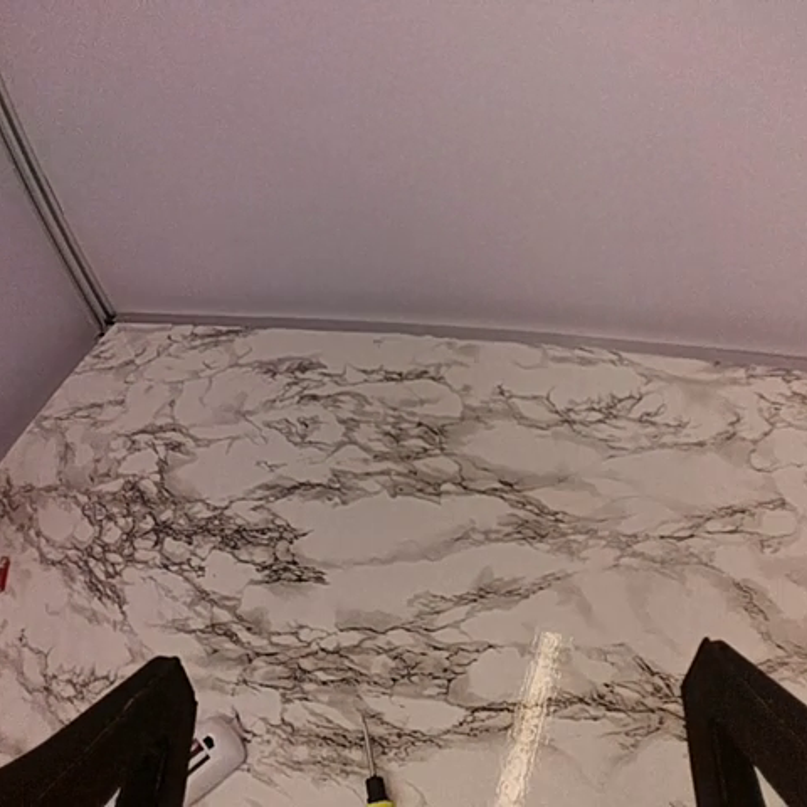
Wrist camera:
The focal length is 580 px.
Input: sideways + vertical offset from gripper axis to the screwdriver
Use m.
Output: 0.037 meters to the left, 0.293 meters down
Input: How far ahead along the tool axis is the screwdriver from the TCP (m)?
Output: about 0.119 meters
